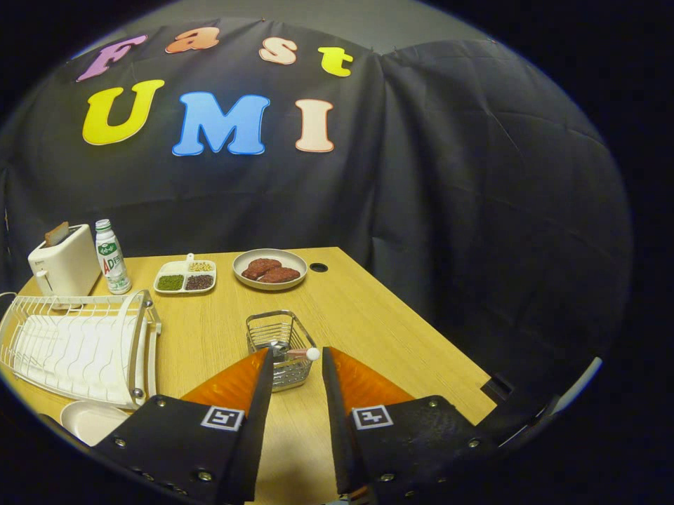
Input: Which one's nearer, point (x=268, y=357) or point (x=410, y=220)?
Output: The nearer one is point (x=268, y=357).
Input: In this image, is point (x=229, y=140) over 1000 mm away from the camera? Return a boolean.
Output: false
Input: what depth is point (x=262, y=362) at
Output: 114 mm or so.
